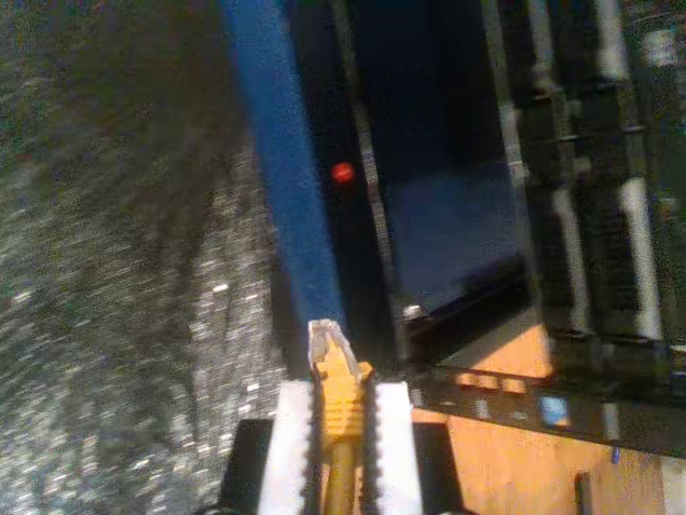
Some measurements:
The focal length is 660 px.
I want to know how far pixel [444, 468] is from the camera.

It's 19.8 cm away.

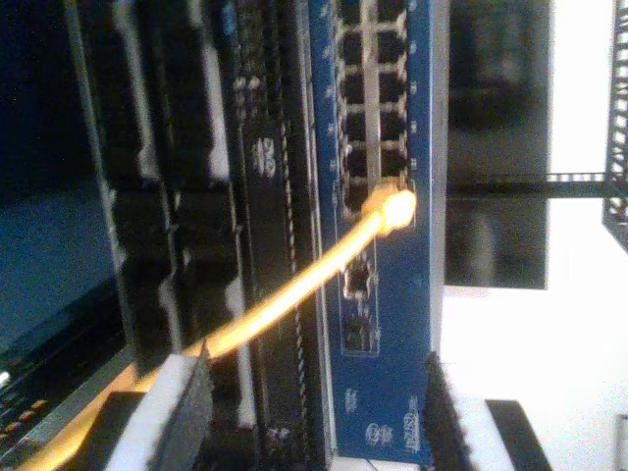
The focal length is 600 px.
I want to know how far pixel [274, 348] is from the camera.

It's 24.9 cm away.

